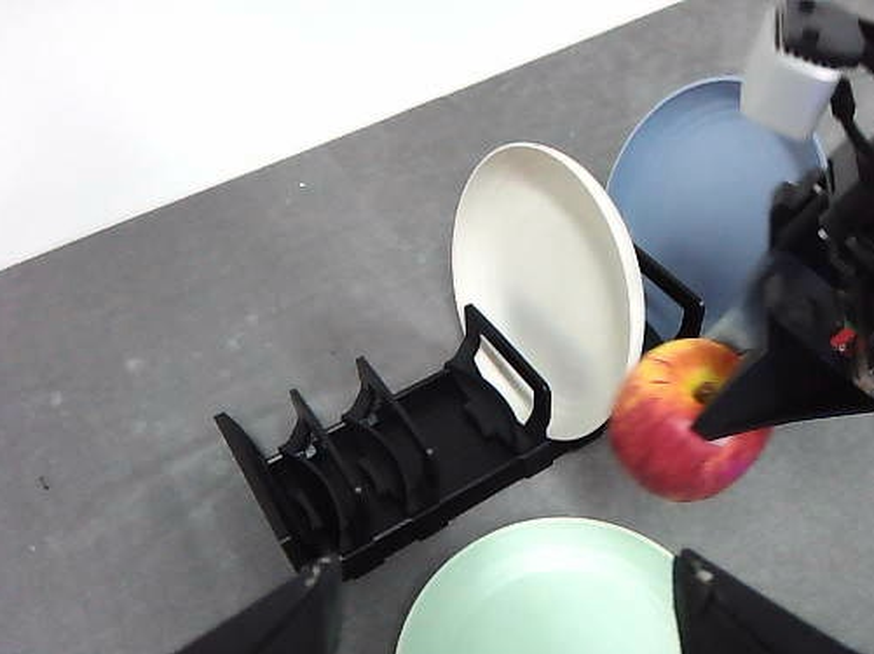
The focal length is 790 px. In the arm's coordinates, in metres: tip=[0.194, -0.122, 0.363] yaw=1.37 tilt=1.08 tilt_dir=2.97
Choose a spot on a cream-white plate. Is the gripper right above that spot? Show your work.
Cream-white plate: pixel (546, 288)
Spot straight below the gripper: below the picture
Gap right in the picture ≈ 0.015 m
Gap up in the picture ≈ 0.368 m
Picture right, in the arm's axes = (cos(yaw), sin(yaw)) = (cos(1.37), sin(1.37)) = (0.199, 0.980)
Picture up, in the arm's axes = (-sin(yaw), cos(yaw)) = (-0.980, 0.199)
Move = gap right * picture right + gap up * picture up = 0.015 * (0.199, 0.980) + 0.368 * (-0.980, 0.199) = (-0.358, 0.088) m
Goal = tip + move = (0.194, -0.122) + (-0.358, 0.088) = (-0.164, -0.034) m
Length of the move = sqrt((-0.358)^2 + 0.088^2) = 0.369 m
Lined up (within 0.02 m)? 0.369 >= 0.02, so no
